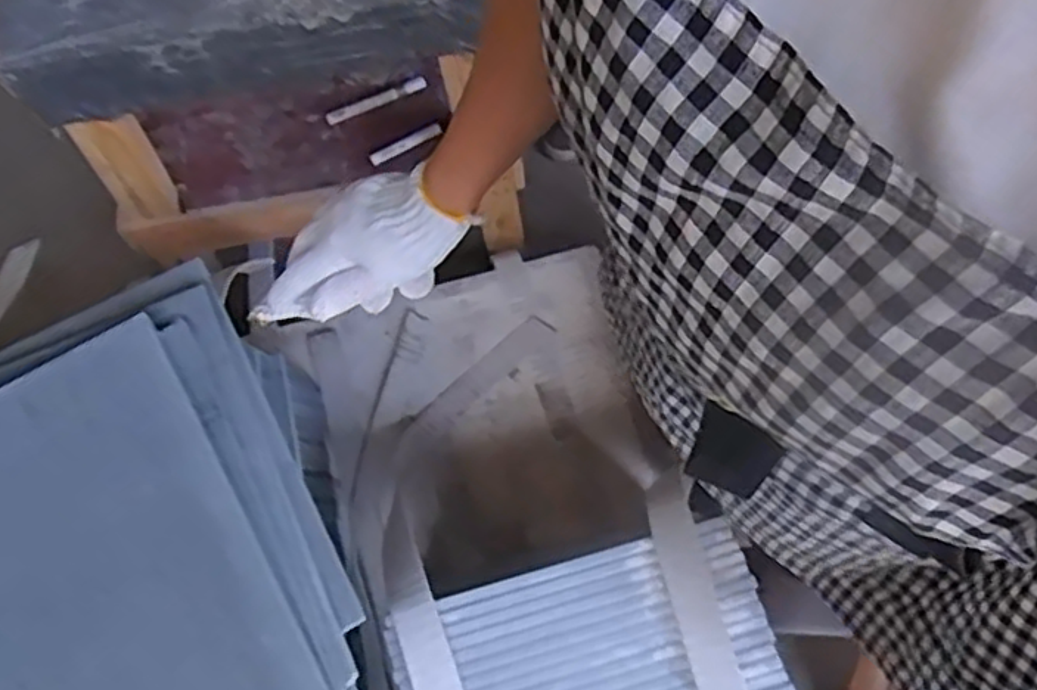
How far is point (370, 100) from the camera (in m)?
1.148
